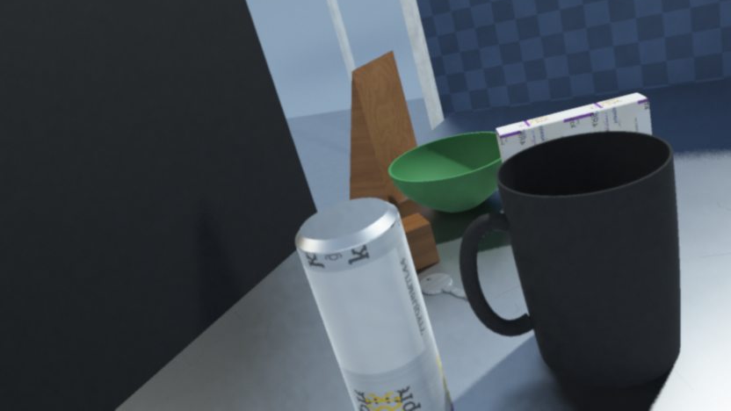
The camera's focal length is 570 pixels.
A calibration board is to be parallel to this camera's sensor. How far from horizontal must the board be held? 69 degrees.
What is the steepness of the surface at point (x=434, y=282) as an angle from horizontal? 1 degree.
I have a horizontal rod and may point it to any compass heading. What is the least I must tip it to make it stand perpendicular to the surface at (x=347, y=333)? 0 degrees.
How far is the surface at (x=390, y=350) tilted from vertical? 0 degrees.
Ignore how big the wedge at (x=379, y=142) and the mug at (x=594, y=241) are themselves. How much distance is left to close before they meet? 10.7 inches.
